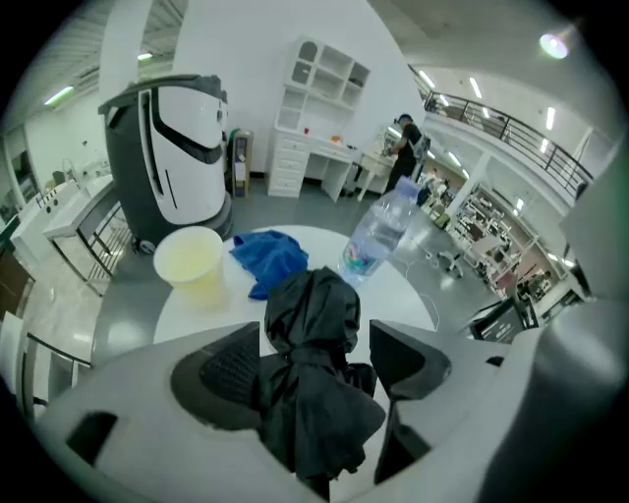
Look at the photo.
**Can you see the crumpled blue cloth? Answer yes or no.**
Yes

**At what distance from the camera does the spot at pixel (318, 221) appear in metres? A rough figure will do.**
1.6

